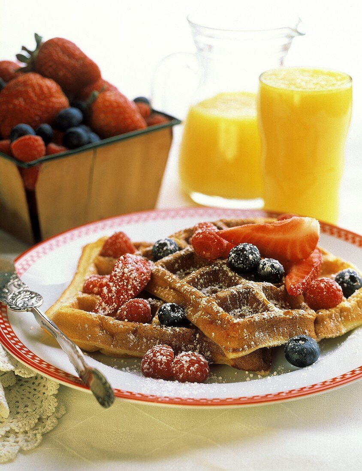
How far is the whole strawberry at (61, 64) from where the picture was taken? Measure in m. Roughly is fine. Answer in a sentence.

The whole strawberry at (61, 64) has a depth from the camera of 0.56 meters.

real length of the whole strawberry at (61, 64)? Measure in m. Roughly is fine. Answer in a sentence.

The maximum extent of the whole strawberry at (61, 64) is roughly 0.05 meters.

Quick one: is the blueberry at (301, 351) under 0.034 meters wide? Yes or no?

Yes

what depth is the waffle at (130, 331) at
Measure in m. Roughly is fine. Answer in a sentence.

The waffle at (130, 331) is at a depth of 0.41 meters.

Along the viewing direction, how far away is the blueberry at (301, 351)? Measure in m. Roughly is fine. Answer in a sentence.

The distance from the camera to the blueberry at (301, 351) is 0.40 meters.

